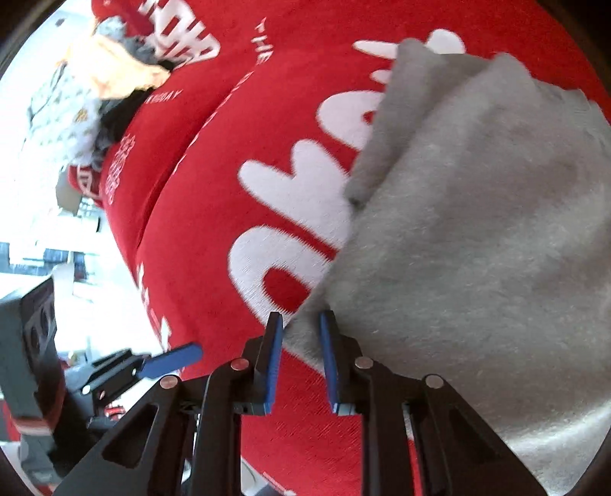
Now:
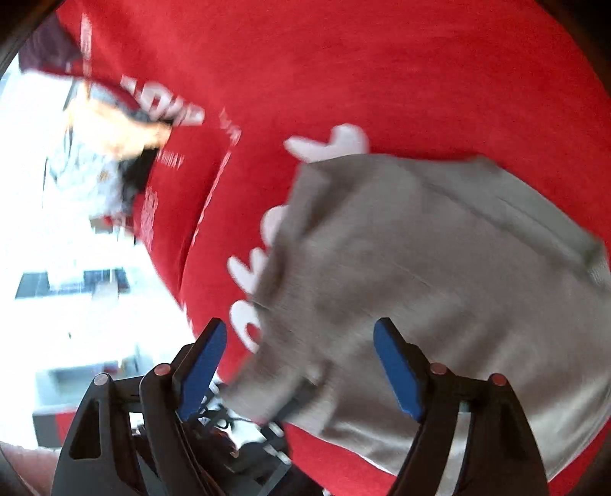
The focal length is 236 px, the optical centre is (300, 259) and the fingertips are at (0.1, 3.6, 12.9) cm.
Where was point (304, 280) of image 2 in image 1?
[440, 151]
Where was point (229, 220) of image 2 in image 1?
[242, 129]
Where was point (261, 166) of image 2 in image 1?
[299, 74]
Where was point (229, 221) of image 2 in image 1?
[242, 130]
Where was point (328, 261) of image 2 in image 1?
[474, 129]
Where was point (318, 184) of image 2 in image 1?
[430, 58]
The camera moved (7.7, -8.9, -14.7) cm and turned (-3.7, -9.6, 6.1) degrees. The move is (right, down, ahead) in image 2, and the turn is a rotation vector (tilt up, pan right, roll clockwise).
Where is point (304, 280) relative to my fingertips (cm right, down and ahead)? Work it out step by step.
Same point in image 1: (440, 151)
Lens distortion: too large to triangulate
Depth ≈ 22.2 cm
Right of the camera = (x - centre x) * depth / focal length = (304 - 300) * 22.2 / 236 = 0.4 cm
Down from the camera = (y - centre y) * depth / focal length = (280 - 259) * 22.2 / 236 = 2.0 cm
Offset = (right, down, depth) - fingertips = (0.4, 2.0, 22.2) - (0.1, 3.6, 12.9) = (0.3, -1.6, 9.3) cm
Would closing now pinch that exact spot? no
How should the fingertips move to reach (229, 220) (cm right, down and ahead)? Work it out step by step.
Same point in image 1: (242, 129)
Lens distortion: too large to triangulate
Depth ≈ 35.3 cm
Right of the camera ≈ -11.1 cm
Down from the camera ≈ -6.1 cm
Offset = (right, down, depth) - fingertips = (-11.1, -6.1, 35.3) - (0.1, 3.6, 12.9) = (-11.2, -9.7, 22.4) cm
Would closing now pinch that exact spot? no
